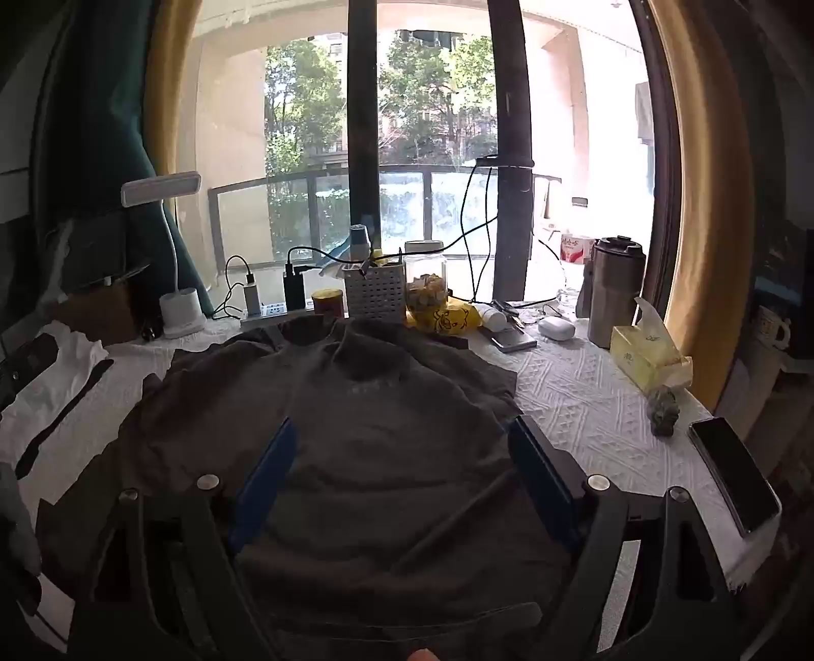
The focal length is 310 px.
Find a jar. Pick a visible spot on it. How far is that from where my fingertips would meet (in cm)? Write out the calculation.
Where the fingertips would meet: pixel (405, 418), depth ≈ 12.9 cm
Jar: pixel (425, 292), depth ≈ 49.5 cm
Forward = object depth - fingertip depth = 49.5 - 12.9 = 36.6 cm
Right of the fingertips ≈ 3.4 cm
Down from the fingertips ≈ -10.0 cm
Distance = sqrt(forward^2 + right^2 + down^2) = sqrt(36.6^2 + 3.4^2 + (-10.0)^2) = 38.1 cm
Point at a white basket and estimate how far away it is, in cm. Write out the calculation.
Pixel: (374, 295)
Edge pixels: (346, 295), (404, 292)
Span in the image = sqrt((404 - 346)^2 + (295 - 292)^2) = 58 px
Actual span ≈ 9.3 cm
Distance = focal length * actual span / span in the image = 310 * 9.3 / 58 = 49.7 cm
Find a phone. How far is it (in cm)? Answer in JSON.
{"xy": [510, 340], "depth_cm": 45.7}
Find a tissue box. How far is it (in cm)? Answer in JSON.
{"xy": [634, 350], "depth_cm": 32.8}
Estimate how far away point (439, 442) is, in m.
0.283
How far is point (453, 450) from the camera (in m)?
0.271
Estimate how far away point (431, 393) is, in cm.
33.8
